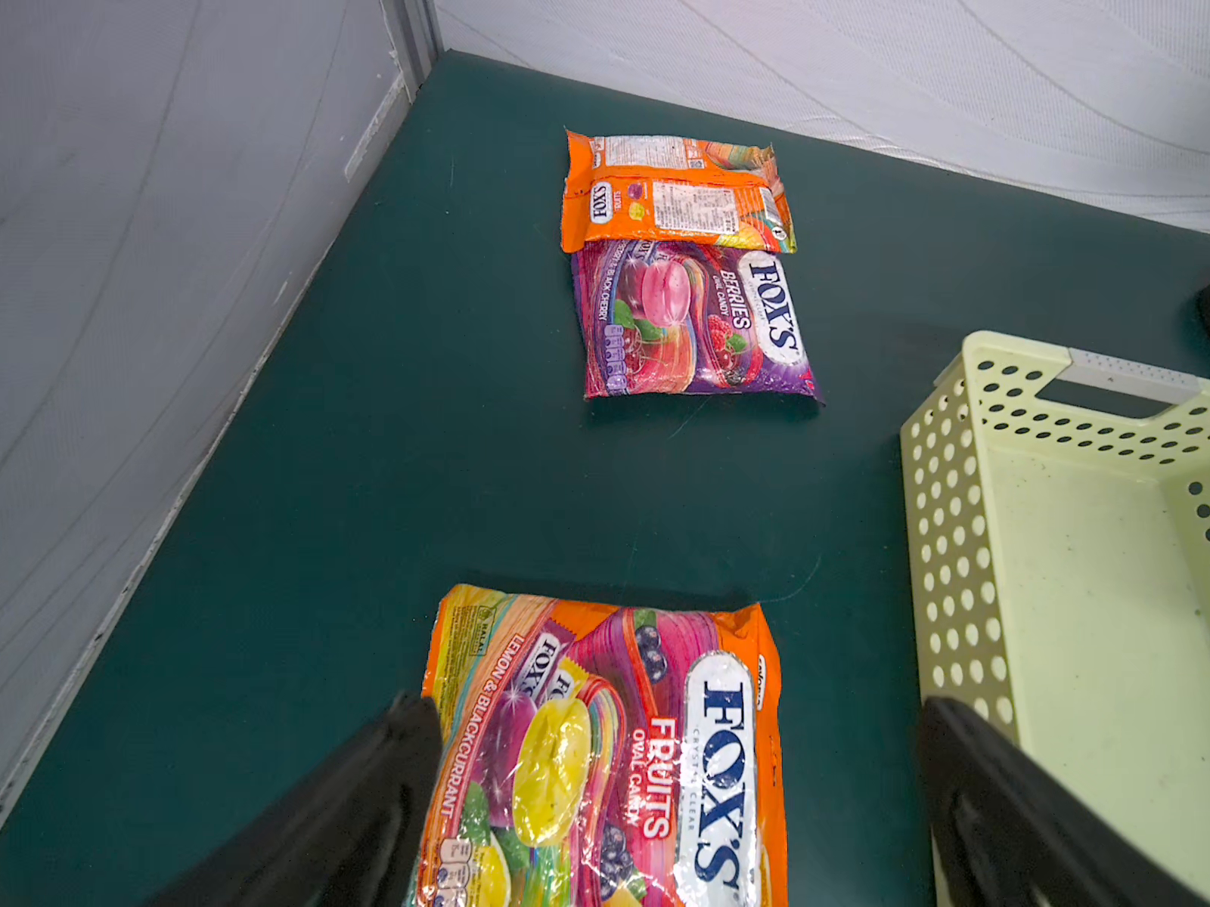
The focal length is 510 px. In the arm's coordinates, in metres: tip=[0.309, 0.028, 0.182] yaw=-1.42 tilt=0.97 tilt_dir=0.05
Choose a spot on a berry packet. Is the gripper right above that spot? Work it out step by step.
Berry packet: at (607, 795)
Spot straight below the gripper: (627, 729)
Gap right in the picture ≈ -0.008 m
Gap up in the picture ≈ -0.024 m
Picture right, in the arm's axes = (cos(yaw), sin(yaw)) = (cos(-1.42), sin(-1.42)) = (0.150, -0.989)
Picture up, in the arm's axes = (-sin(yaw), cos(yaw)) = (0.989, 0.150)
Move = gap right × picture right + gap up × picture up = -0.008 × (0.150, -0.989) + (-0.024) × (0.989, 0.150) = (-0.025, 0.004) m
Target = tip + move = (0.309, 0.028) + (-0.025, 0.004) = (0.284, 0.032) m
Length of the move = √((-0.025)² + 0.004²) = 0.025 m
Lined up (within 0.02 m)? 0.025 ≥ 0.02, so no
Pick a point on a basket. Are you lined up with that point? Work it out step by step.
Basket: at (1157, 606)
Spot straight below the gripper: (627, 729)
Gap right in the picture ≈ 0.315 m
Gap up in the picture ≈ 0.060 m
Picture right, in the arm's axes = (cos(yaw), sin(yaw)) = (cos(-1.42), sin(-1.42)) = (0.150, -0.989)
Picture up, in the arm's axes = (-sin(yaw), cos(yaw)) = (0.989, 0.150)
Move = gap right × picture right + gap up × picture up = 0.315 × (0.150, -0.989) + 0.060 × (0.989, 0.150) = (0.107, -0.303) m
Target = tip + move = (0.309, 0.028) + (0.107, -0.303) = (0.416, -0.275) m
Length of the move = √(0.107² + (-0.303)²) = 0.321 m
Lined up (within 0.02 m)? 0.321 ≥ 0.02, so no
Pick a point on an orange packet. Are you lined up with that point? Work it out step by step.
Orange packet: at (648, 187)
Spot straight below the gripper: (627, 729)
Gap right in the picture ≈ -0.002 m
Gap up in the picture ≈ 0.320 m
Picture right, in the arm's axes = (cos(yaw), sin(yaw)) = (cos(-1.42), sin(-1.42)) = (0.150, -0.989)
Picture up, in the arm's axes = (-sin(yaw), cos(yaw)) = (0.989, 0.150)
Move = gap right × picture right + gap up × picture up = -0.002 × (0.150, -0.989) + 0.320 × (0.989, 0.150) = (0.316, 0.050) m
Target = tip + move = (0.309, 0.028) + (0.316, 0.050) = (0.625, 0.078) m
Length of the move = √(0.316² + 0.050²) = 0.320 m
Lined up (within 0.02 m)? 0.320 ≥ 0.02, so no
